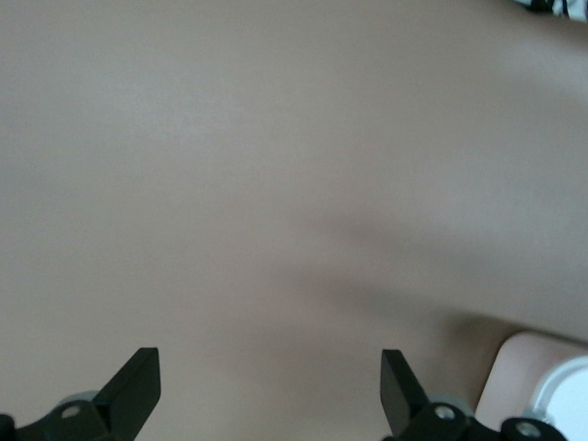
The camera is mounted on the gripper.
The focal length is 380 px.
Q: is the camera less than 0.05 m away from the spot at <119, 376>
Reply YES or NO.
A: NO
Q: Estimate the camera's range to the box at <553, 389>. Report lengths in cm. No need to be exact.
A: 46 cm
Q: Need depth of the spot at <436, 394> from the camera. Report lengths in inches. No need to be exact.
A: 25 in
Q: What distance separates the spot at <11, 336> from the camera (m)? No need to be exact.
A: 0.61 m
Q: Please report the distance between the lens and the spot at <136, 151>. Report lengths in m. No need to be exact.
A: 0.58 m
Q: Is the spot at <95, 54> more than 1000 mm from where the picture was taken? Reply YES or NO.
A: NO
